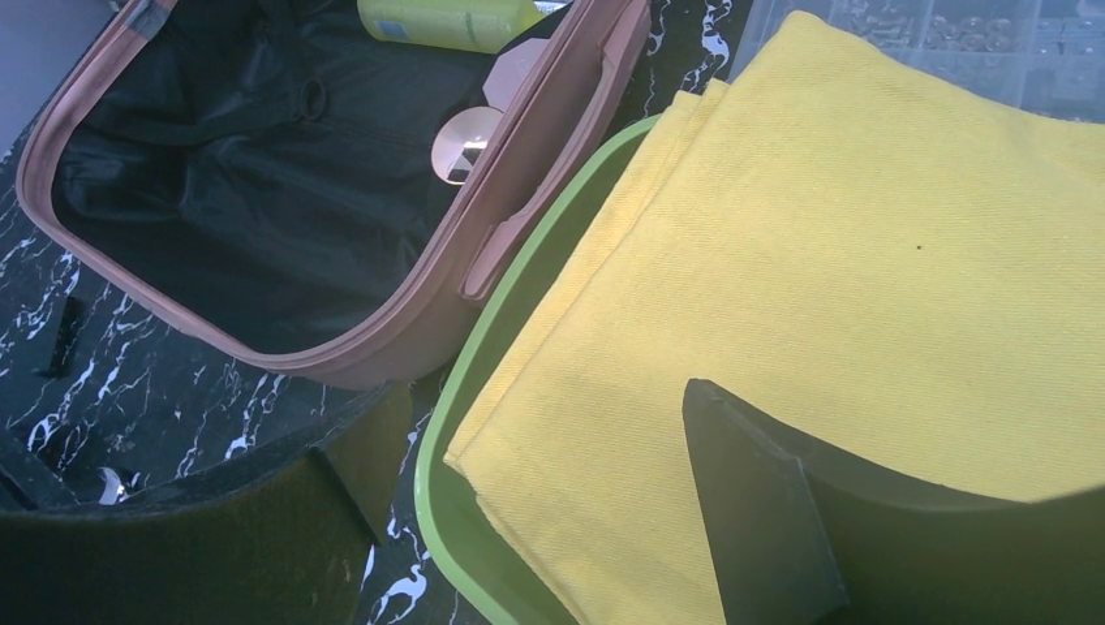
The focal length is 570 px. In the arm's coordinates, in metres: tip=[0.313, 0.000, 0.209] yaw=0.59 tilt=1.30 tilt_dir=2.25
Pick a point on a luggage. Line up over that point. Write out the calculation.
Luggage: pixel (431, 313)
Spot straight below the gripper: (610, 447)
Error right in the picture ≈ -0.094 m
Error up in the picture ≈ 0.079 m
Picture right, in the arm's axes = (cos(yaw), sin(yaw)) = (cos(0.59), sin(0.59)) = (0.831, 0.556)
Picture up, in the arm's axes = (-sin(yaw), cos(yaw)) = (-0.556, 0.831)
Move = error right × picture right + error up × picture up = -0.094 × (0.831, 0.556) + 0.079 × (-0.556, 0.831) = (-0.122, 0.013) m
Target = tip + move = (0.313, 0.000) + (-0.122, 0.013) = (0.191, 0.013) m
Length of the move = √((-0.122)² + 0.013²) = 0.123 m
Lined up already (within 0.02 m)? 0.123 ≥ 0.02, so no
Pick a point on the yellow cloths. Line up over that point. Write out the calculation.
Yellow cloths: pixel (846, 236)
Spot straight below the gripper: (610, 447)
Error right in the picture ≈ 0.103 m
Error up in the picture ≈ 0.080 m
Picture right, in the arm's axes = (cos(yaw), sin(yaw)) = (cos(0.59), sin(0.59)) = (0.831, 0.556)
Picture up, in the arm's axes = (-sin(yaw), cos(yaw)) = (-0.556, 0.831)
Move = error right × picture right + error up × picture up = 0.103 × (0.831, 0.556) + 0.080 × (-0.556, 0.831) = (0.041, 0.124) m
Target = tip + move = (0.313, 0.000) + (0.041, 0.124) = (0.354, 0.124) m
Length of the move = √(0.041² + 0.124²) = 0.131 m
Lined up already (within 0.02 m)? 0.131 ≥ 0.02, so no
